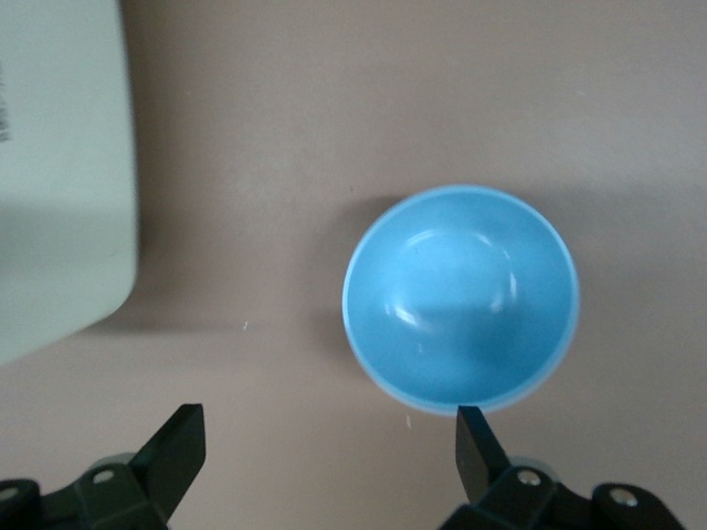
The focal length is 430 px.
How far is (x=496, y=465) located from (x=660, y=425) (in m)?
0.279

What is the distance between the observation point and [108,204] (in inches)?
9.59

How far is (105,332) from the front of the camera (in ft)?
1.021

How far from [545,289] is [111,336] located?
0.303 metres

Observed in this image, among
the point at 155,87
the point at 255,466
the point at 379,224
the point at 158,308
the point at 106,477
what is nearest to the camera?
the point at 106,477

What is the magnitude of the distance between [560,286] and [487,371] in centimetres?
7.1

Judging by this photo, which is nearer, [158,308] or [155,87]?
[155,87]

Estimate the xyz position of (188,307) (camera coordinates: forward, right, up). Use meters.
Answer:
(0.306, -0.121, -0.027)

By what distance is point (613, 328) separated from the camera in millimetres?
301

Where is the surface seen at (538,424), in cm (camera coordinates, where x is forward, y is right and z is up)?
(31.6, 13.5, -11.5)

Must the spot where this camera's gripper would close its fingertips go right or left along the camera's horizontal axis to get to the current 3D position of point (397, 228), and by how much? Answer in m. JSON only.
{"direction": "right", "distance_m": 0.035}

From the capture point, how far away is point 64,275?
213 mm

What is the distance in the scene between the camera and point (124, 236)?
262mm

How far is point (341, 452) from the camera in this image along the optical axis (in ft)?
1.063

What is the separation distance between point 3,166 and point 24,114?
0.087 ft

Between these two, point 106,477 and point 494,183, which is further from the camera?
point 494,183

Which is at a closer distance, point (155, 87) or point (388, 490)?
point (155, 87)

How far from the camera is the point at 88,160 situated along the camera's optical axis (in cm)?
22.4

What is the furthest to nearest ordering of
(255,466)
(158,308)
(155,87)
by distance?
(255,466)
(158,308)
(155,87)

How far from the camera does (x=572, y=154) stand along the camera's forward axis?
0.918ft

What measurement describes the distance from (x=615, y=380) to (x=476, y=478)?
240 millimetres

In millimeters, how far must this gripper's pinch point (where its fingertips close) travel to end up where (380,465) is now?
186

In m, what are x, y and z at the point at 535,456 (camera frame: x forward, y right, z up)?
(0.321, 0.135, -0.141)

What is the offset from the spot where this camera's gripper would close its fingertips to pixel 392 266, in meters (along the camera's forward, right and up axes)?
(0.117, 0.034, 0.064)

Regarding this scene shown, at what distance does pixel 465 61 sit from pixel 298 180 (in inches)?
5.18

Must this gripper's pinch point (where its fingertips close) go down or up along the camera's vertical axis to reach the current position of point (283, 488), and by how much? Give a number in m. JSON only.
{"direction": "down", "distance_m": 0.108}

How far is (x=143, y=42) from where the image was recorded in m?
0.273
